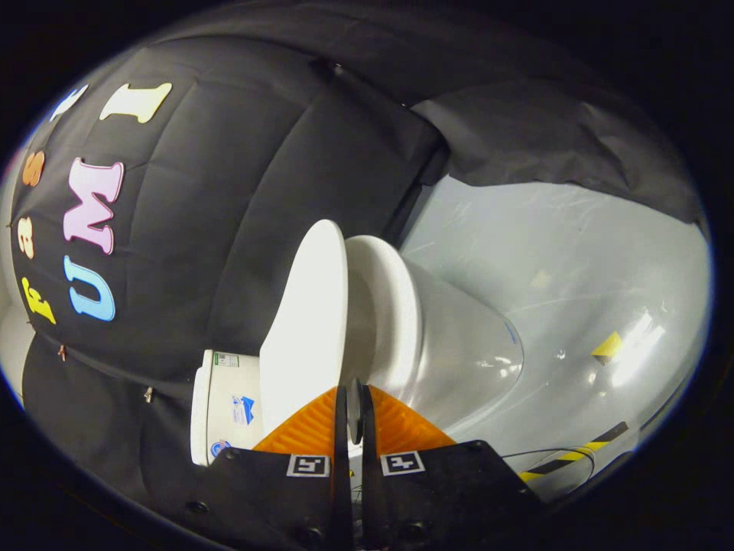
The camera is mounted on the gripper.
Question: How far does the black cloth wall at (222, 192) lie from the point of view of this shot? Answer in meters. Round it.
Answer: Approximately 0.63 m

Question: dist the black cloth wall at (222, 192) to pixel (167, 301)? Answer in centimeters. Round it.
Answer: Approximately 55 cm

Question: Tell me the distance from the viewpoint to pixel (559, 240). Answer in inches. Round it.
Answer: Approximately 19 in

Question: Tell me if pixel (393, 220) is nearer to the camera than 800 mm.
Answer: No

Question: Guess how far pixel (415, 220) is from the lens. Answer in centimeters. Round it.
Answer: Approximately 106 cm

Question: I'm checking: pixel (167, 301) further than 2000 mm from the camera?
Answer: No

